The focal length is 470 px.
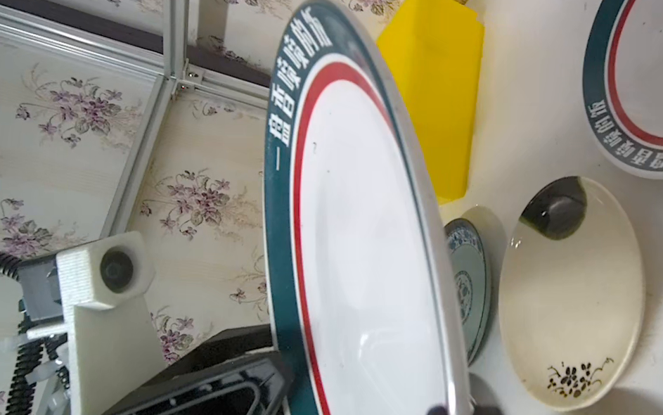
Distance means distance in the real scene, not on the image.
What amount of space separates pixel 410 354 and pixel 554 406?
22.0 cm

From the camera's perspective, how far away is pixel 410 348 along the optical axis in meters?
0.140

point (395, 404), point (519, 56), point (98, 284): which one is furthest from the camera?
point (519, 56)

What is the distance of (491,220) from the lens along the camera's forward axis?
45.4 cm

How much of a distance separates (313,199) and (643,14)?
0.900 feet

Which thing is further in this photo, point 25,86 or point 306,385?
point 25,86

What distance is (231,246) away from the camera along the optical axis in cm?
93.3

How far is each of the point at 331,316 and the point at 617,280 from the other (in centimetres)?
19.7

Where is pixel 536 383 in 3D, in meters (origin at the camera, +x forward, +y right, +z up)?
(0.330, 0.149, -0.121)

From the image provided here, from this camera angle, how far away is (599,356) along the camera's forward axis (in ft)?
0.931

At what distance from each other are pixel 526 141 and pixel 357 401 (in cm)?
31.7

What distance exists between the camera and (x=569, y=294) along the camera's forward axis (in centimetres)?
32.3

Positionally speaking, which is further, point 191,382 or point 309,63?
point 191,382

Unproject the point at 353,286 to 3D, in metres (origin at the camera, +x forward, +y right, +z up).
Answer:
(0.182, 0.010, -0.027)

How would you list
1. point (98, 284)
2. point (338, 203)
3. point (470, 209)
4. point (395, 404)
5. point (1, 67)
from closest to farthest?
point (395, 404), point (338, 203), point (98, 284), point (470, 209), point (1, 67)

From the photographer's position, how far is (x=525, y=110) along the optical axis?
428 millimetres

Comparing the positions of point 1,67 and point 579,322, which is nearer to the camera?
point 579,322

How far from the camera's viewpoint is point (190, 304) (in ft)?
2.927

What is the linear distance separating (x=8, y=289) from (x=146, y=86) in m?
0.358

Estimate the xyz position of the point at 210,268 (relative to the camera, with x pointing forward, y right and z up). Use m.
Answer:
(0.915, -0.193, -0.094)

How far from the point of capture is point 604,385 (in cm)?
26.0

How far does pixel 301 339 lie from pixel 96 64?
86.7 cm

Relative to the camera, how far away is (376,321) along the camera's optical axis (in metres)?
0.164
